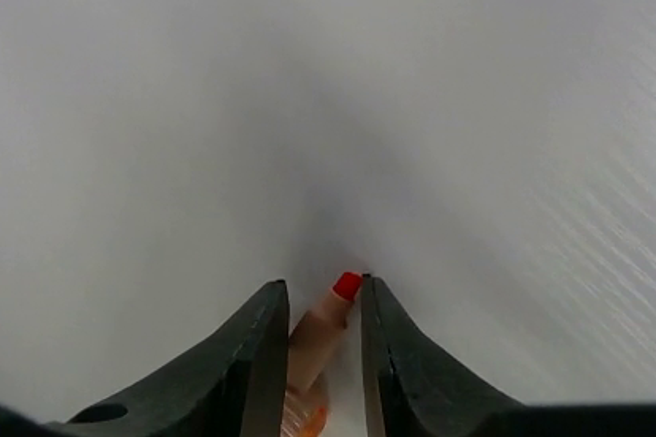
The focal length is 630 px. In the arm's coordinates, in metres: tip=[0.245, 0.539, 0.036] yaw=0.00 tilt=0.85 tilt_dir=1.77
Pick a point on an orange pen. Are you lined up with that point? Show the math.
Orange pen: pixel (314, 341)
Spot straight below the gripper: (326, 293)
Gap right in the image ≈ -0.003 m
Gap up in the image ≈ -0.011 m
Image right, in the arm's axes = (cos(yaw), sin(yaw)) = (cos(0.00), sin(0.00)) = (1.000, 0.000)
Image up, in the arm's axes = (-sin(yaw), cos(yaw)) = (0.000, 1.000)
Move = gap right × image right + gap up × image up = -0.003 × (1.000, 0.000) + (-0.011) × (0.000, 1.000) = (-0.003, -0.011) m
Goal = tip + move = (0.245, 0.539) + (-0.003, -0.011) = (0.242, 0.528) m
Distance to move = √((-0.003)² + (-0.011)²) = 0.011 m
Lined up (within 0.02 m)? 0.011 < 0.02, so yes
